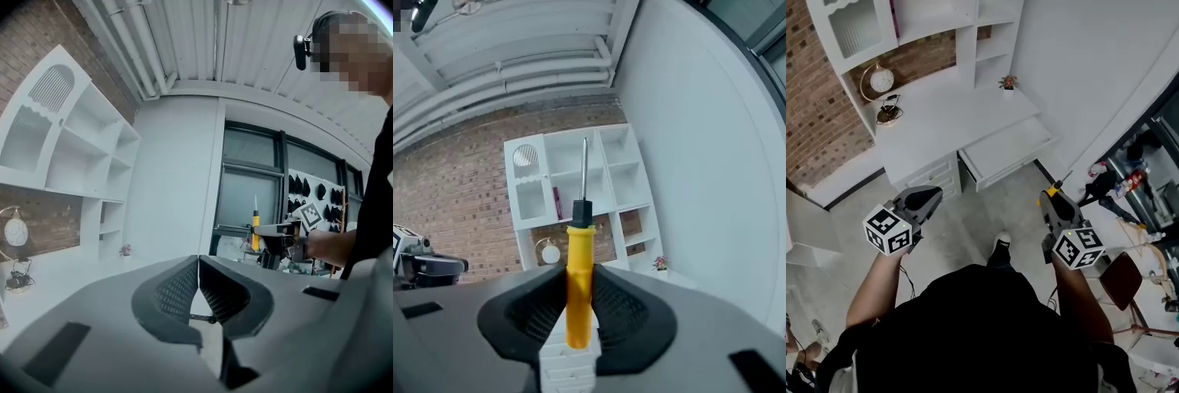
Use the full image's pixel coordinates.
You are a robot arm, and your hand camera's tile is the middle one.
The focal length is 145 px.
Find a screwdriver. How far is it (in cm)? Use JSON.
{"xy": [578, 278], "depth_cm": 9.7}
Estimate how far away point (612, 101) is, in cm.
154.8
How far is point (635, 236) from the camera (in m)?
1.188
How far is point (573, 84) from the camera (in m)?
1.336
